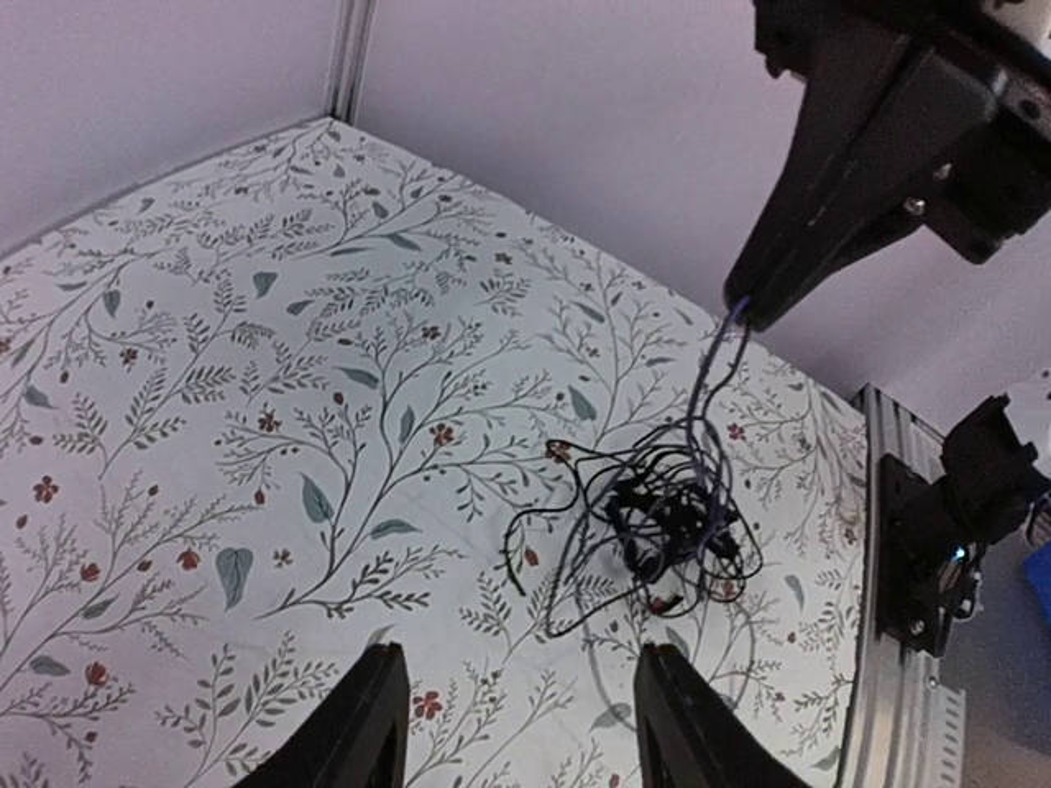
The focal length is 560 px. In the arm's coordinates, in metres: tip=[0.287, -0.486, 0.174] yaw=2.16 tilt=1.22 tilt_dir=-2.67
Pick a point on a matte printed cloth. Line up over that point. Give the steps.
Matte printed cloth: at (293, 368)
Going straight down, the gripper lands at: (406, 751)
Gap right in the picture ≈ -0.100 m
Gap up in the picture ≈ 0.215 m
Picture right, in the arm's axes = (cos(yaw), sin(yaw)) = (cos(2.16), sin(2.16)) = (-0.556, 0.831)
Picture up, in the arm's axes = (-sin(yaw), cos(yaw)) = (-0.831, -0.556)
Move = gap right * picture right + gap up * picture up = -0.100 * (-0.556, 0.831) + 0.215 * (-0.831, -0.556) = (-0.123, -0.203) m
Target = tip + move = (0.287, -0.486) + (-0.123, -0.203) = (0.164, -0.689) m
Distance to move = sqrt((-0.123)^2 + (-0.203)^2) = 0.237 m
Already lined up (within 0.02 m)? 0.237 >= 0.02, so no
